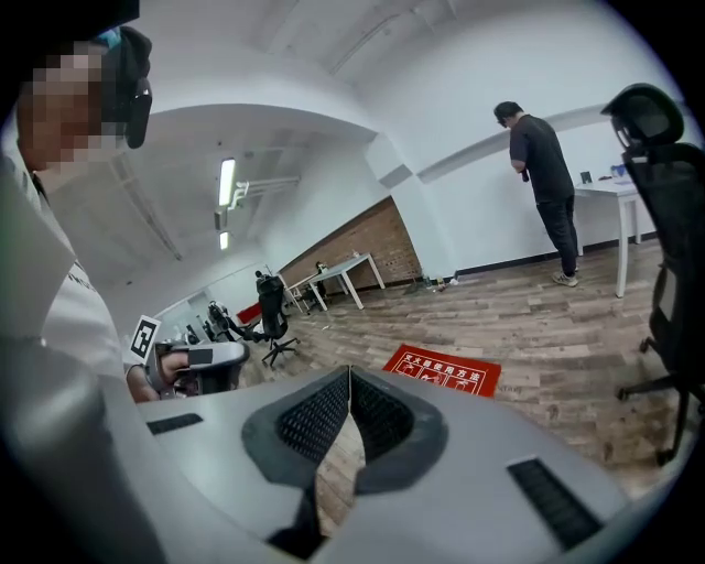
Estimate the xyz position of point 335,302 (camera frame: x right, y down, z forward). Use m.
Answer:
(-0.358, 0.369, 3.665)

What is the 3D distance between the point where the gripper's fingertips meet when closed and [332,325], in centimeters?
254.2

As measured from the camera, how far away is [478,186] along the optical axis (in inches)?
57.65

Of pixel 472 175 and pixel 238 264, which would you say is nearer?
pixel 472 175

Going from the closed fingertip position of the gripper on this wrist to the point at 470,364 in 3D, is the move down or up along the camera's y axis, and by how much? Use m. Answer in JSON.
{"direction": "down", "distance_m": 0.172}

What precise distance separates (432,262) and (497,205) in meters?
1.075

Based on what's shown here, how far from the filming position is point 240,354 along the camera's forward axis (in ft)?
0.592

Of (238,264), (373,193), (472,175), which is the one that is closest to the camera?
(472,175)

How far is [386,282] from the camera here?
3036mm

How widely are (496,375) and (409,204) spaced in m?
2.119

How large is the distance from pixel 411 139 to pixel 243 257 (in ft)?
19.211

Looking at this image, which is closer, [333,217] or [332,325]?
[332,325]

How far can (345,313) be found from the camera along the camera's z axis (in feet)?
9.178

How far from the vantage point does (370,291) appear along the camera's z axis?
10.695ft

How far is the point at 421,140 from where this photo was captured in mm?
1493

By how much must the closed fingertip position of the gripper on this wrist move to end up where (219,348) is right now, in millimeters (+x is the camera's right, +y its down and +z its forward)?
(-158, 26, 63)

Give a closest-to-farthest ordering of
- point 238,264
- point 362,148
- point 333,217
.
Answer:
point 362,148
point 333,217
point 238,264

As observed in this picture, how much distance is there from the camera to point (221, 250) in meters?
4.744

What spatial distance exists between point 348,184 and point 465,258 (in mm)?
2086

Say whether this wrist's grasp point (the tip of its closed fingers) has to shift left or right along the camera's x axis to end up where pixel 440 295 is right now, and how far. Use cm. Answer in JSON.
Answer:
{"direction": "right", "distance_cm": 108.2}

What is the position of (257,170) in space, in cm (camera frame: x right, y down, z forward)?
(-183.7, -225.8, 260.5)

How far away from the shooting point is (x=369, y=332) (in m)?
1.885

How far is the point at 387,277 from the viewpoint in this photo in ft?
9.708

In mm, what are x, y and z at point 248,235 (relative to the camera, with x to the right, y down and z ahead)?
(-3629, -1787, 5184)

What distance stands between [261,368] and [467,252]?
3290mm

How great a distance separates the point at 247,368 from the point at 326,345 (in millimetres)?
1554

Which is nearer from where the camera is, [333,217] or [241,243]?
[333,217]
